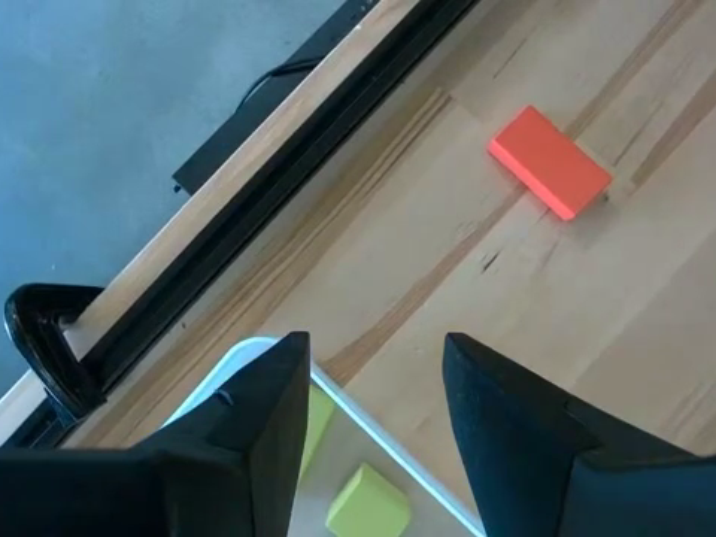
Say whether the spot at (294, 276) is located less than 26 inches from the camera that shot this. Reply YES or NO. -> YES.
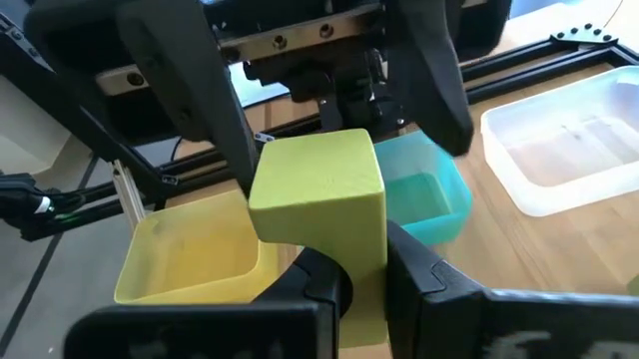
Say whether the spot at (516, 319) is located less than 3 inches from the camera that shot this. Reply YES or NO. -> YES.
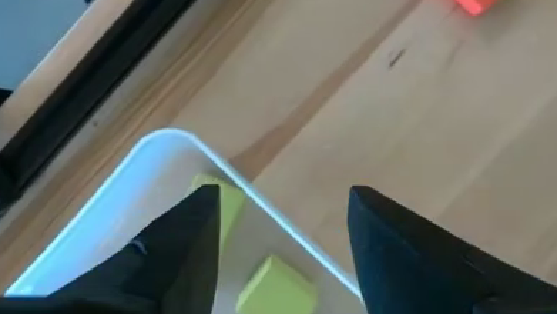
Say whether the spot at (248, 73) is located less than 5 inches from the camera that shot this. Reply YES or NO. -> NO.
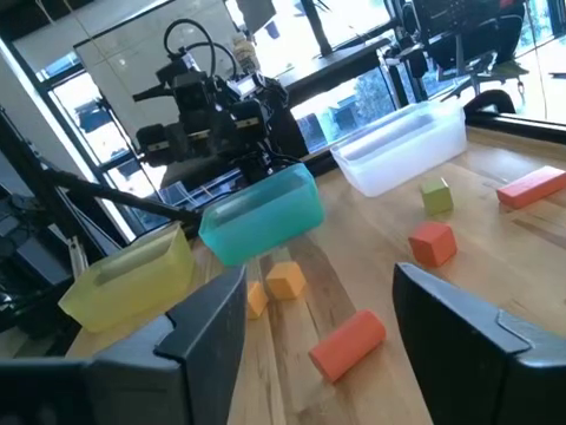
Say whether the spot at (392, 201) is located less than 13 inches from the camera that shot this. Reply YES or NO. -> NO.
